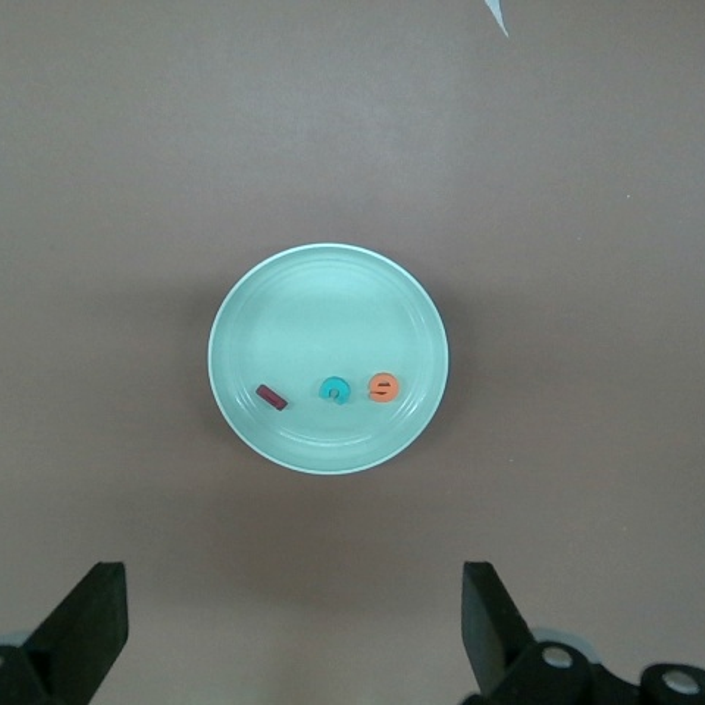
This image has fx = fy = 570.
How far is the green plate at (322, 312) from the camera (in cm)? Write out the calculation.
True span ≈ 19.5 cm
Edges: (209, 359), (447, 359)
Span in pixels = 447 − 209 = 238 px
Depth = focal length × true span / span in pixels = 570 × 19.5 / 238 = 46.7 cm
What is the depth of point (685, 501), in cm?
52.9
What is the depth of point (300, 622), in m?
0.565
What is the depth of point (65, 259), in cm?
47.1
